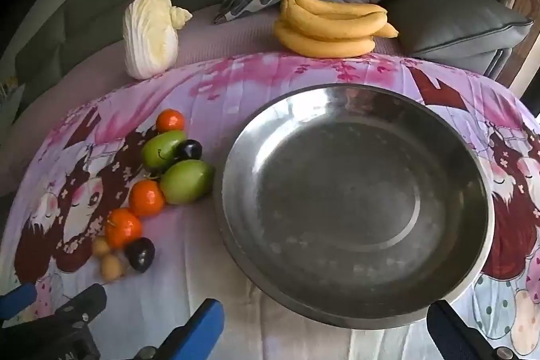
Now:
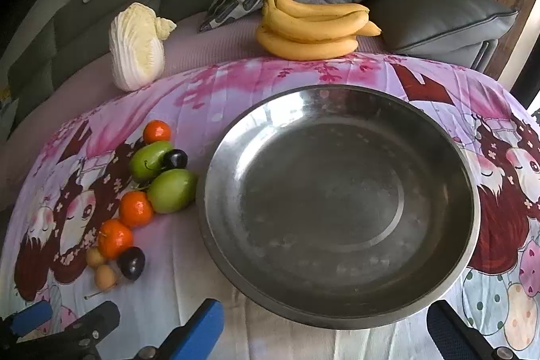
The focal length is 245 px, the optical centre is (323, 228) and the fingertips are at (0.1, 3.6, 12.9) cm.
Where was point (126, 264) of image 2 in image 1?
[135, 256]
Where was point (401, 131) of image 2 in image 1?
[420, 134]
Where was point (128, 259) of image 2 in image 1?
[137, 250]
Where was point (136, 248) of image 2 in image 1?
[145, 239]
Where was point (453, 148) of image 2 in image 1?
[470, 155]
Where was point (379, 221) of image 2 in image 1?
[395, 223]
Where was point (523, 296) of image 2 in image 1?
[529, 302]
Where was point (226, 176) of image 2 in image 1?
[244, 169]
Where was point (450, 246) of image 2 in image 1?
[464, 250]
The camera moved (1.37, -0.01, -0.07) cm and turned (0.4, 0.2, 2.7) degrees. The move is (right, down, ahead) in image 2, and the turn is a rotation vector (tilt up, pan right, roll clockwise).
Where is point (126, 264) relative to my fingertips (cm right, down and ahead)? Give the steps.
Same point in image 1: (135, 256)
Lens distortion: too large to triangulate
Estimated depth ≈ 15.8 cm
Right of the camera ≈ -16.9 cm
Down from the camera ≈ 3.2 cm
Offset = (right, down, depth) − fingertips = (-16.9, 3.2, 15.8) − (0.1, 3.6, 12.9) = (-17.0, -0.4, 2.9) cm
Between the fingers? no
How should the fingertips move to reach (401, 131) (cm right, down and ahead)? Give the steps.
Same point in image 1: (420, 134)
Lens distortion: too large to triangulate
Estimated depth ≈ 23.5 cm
Right of the camera ≈ 8.3 cm
Down from the camera ≈ -10.2 cm
Offset = (right, down, depth) − fingertips = (8.3, -10.2, 23.5) − (0.1, 3.6, 12.9) = (8.2, -13.8, 10.6) cm
Between the fingers? no
